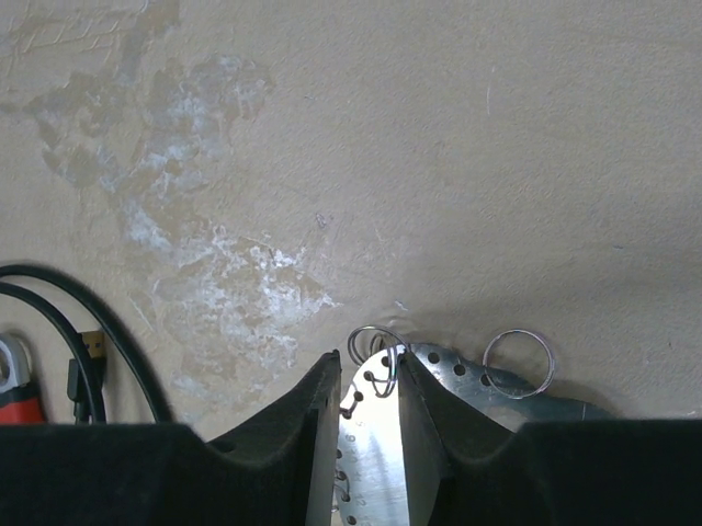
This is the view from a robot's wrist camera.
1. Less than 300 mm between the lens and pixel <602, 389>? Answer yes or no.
yes
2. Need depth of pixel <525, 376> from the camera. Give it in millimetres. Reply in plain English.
159 mm from the camera.
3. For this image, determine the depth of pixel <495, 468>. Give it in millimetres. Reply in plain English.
43 mm or so.
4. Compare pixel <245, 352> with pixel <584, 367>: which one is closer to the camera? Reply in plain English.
Pixel <584, 367> is nearer the lens.
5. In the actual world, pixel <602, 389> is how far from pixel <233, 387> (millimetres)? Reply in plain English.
approx 144 mm
